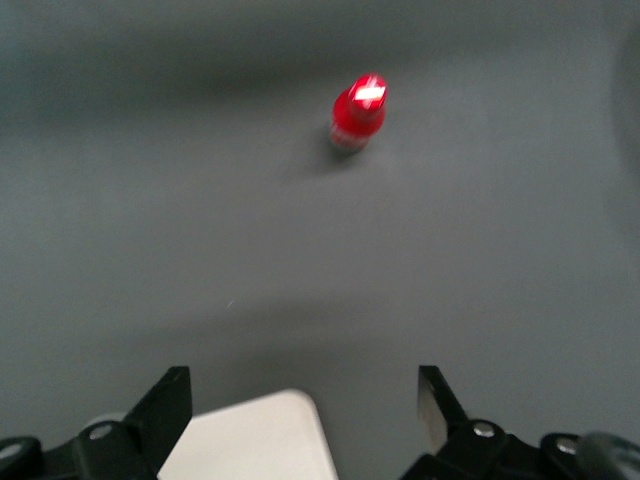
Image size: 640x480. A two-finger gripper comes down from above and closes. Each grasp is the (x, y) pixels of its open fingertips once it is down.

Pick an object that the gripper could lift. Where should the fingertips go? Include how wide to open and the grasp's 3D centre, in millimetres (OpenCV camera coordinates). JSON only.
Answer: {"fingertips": [[333, 93], [386, 130]], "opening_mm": 57, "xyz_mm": [32, -114, 340]}

